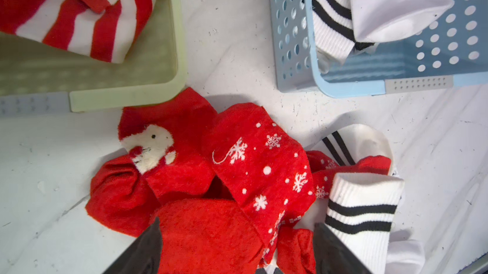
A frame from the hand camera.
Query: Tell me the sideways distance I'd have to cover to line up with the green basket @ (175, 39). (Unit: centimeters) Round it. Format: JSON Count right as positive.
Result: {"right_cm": -4}
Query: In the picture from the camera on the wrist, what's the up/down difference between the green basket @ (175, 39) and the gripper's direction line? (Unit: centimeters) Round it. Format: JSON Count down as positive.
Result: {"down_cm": -7}
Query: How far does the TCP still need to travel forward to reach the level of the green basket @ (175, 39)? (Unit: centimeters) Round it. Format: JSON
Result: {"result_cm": 7}
